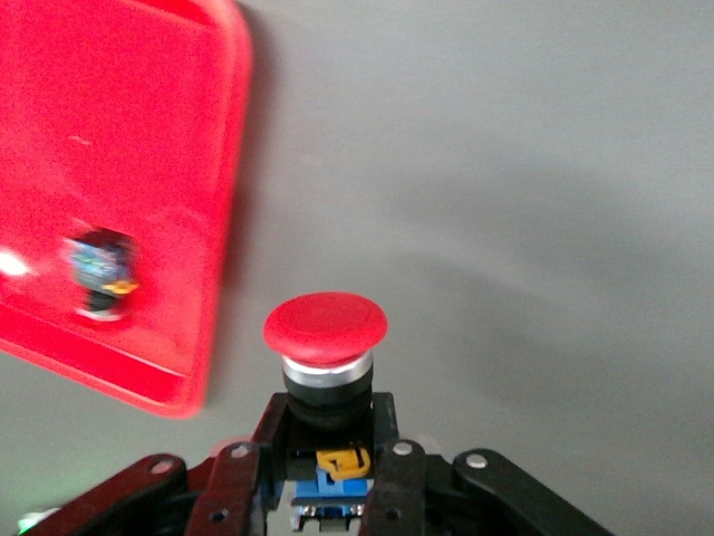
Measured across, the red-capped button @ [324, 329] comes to 3.6cm.
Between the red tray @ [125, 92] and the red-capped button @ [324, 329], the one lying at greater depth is the red tray.
